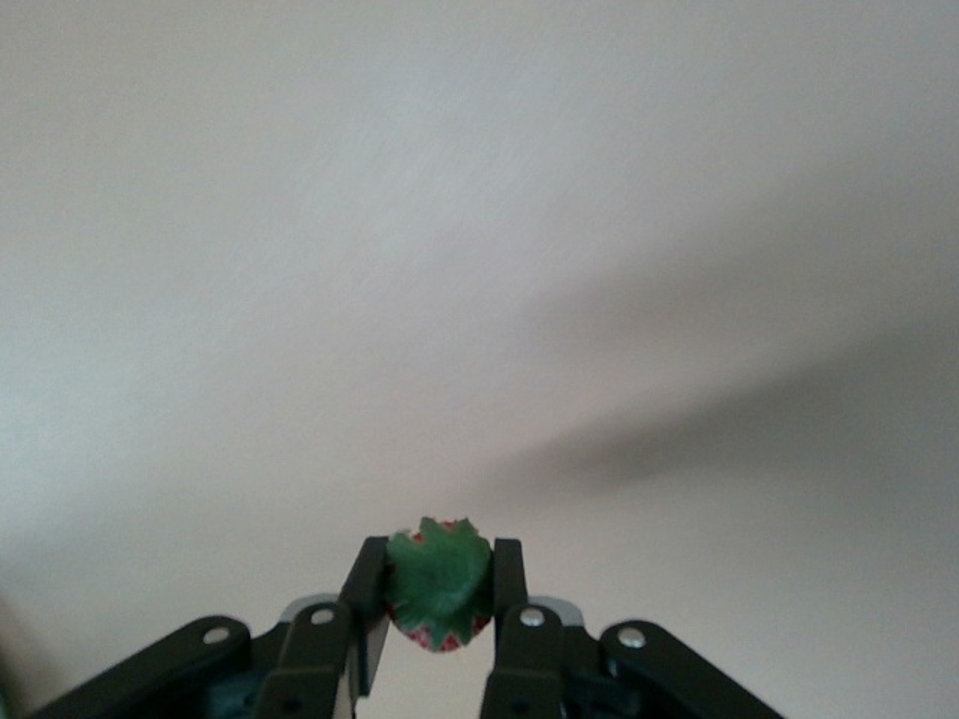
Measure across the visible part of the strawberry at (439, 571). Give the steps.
True span ≈ 3.2 cm
Edges: (439, 522), (439, 652)
Span in pixels = 652 - 522 = 130 px
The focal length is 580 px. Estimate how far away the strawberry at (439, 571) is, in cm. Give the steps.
Distance = focal length × true span / span in pixels = 580 × 3.2 / 130 = 14.3 cm
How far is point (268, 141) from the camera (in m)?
0.26
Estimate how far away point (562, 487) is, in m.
0.27
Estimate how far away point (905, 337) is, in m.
0.22
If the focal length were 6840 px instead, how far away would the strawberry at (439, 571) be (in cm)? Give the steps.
Distance = focal length × true span / span in pixels = 6840 × 3.2 / 130 = 168.4 cm
